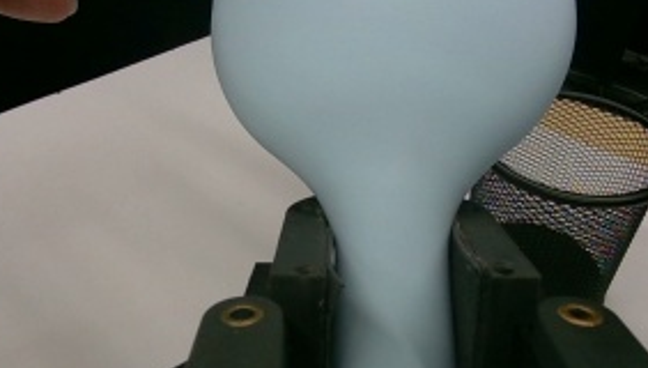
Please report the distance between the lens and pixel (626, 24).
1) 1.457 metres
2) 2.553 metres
1
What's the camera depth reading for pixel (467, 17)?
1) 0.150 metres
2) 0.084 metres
2
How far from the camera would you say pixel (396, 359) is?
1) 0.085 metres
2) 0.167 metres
1
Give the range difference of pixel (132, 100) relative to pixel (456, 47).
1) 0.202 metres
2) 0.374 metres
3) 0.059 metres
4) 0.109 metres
2
